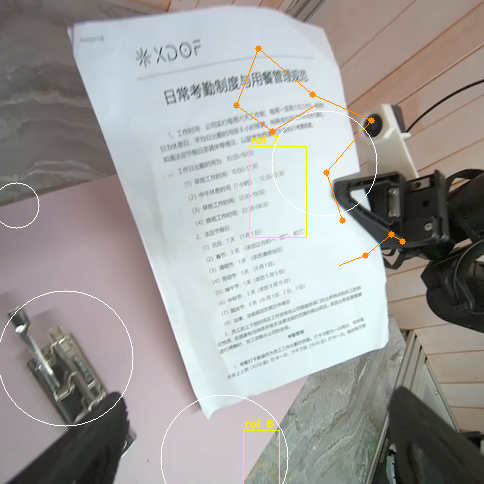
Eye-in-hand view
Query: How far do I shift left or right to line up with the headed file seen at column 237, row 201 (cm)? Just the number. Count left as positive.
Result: +1.3
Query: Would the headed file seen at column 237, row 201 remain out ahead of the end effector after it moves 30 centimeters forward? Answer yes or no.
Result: No.
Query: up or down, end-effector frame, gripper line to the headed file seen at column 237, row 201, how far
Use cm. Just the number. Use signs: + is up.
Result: +2.2
